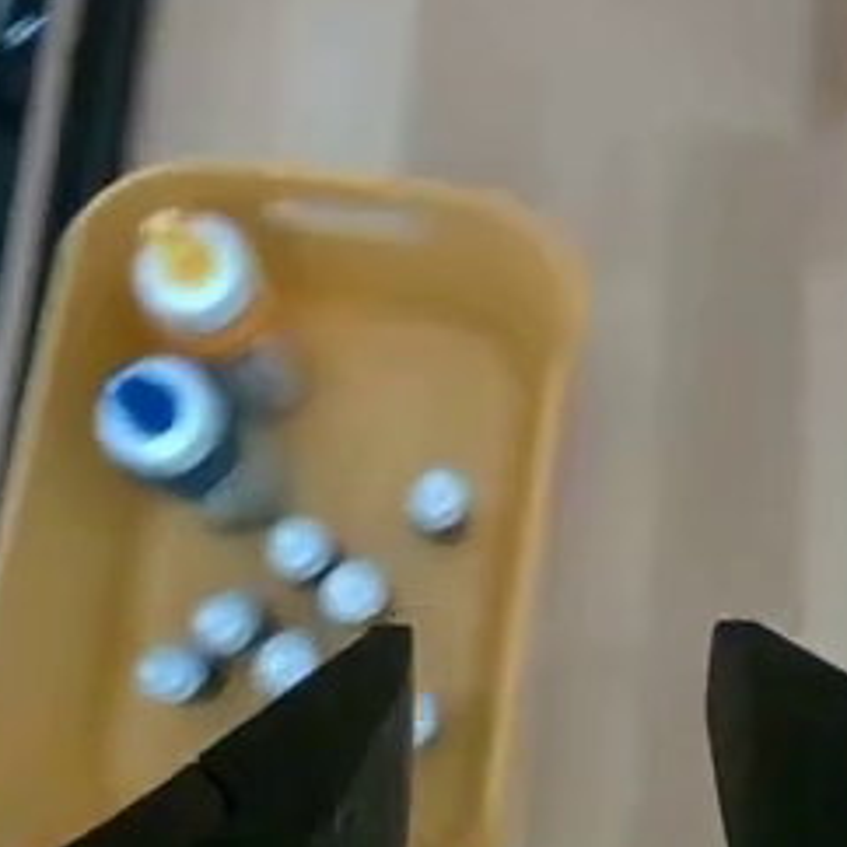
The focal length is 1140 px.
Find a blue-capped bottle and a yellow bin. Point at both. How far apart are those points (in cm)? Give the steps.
Blue-capped bottle: at (176, 439), depth ≈ 28.1 cm
Yellow bin: at (425, 278), depth ≈ 35.3 cm
Offset across the image ≈ 7.9 cm
Depth offset = 35.3 − 28.1 = 7.2 cm
Distance = √(offset across the image² + depth offset²) = √(7.9² + 7.2²) = 10.7 cm
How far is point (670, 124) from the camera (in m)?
0.401
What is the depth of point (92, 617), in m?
0.344
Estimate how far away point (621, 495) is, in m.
0.372
